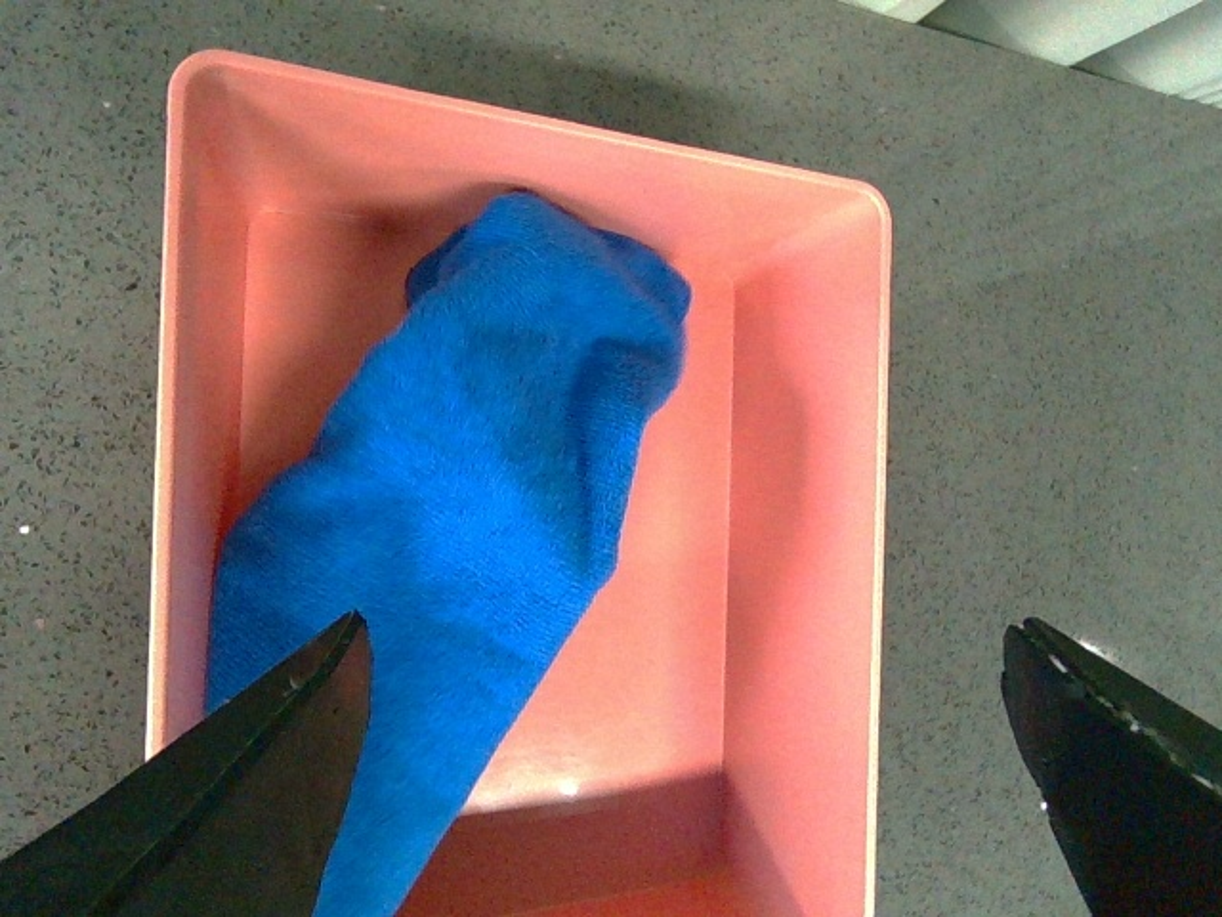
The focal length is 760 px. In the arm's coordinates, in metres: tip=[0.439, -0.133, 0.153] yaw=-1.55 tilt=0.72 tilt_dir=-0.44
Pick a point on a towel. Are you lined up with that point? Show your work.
Towel: pixel (480, 518)
Where the gripper would land if lowered vertically: (453, 581)
Offset right in the image: about 0.007 m
Offset up in the image: about 0.022 m
Image right, in the arm's axes = (cos(yaw), sin(yaw)) = (cos(-1.55), sin(-1.55)) = (0.021, -1.000)
Image up, in the arm's axes = (-sin(yaw), cos(yaw)) = (1.000, 0.021)
Move = offset right * image right + offset up * image up = 0.007 * (0.021, -1.000) + 0.022 * (1.000, 0.021) = (0.022, -0.007) m
Goal = tip + move = (0.439, -0.133) + (0.022, -0.007) = (0.461, -0.140) m
Distance to move = sqrt(0.022^2 + (-0.007)^2) = 0.023 m
Lined up (within 0.02 m)? 0.023 >= 0.02, so no
